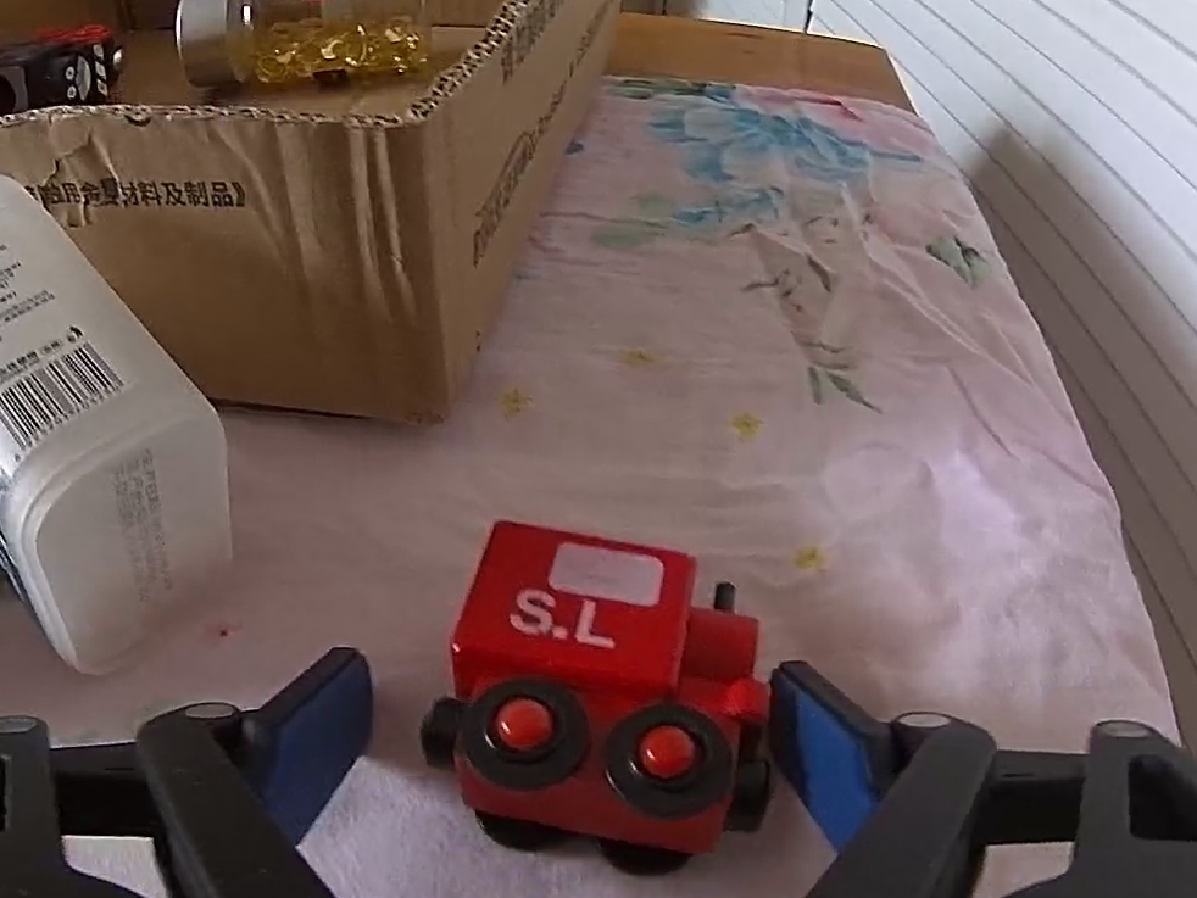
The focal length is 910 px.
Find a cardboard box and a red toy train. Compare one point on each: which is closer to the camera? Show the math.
Cardboard box: pixel (313, 250), depth: about 16.8 cm
Red toy train: pixel (605, 706), depth: about 12.6 cm
Comparison: 12.6 < 16.8
Closer: red toy train
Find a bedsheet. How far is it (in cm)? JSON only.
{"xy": [768, 349], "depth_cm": 23.1}
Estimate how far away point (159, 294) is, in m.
0.182
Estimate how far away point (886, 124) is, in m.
0.333
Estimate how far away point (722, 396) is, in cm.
21.7
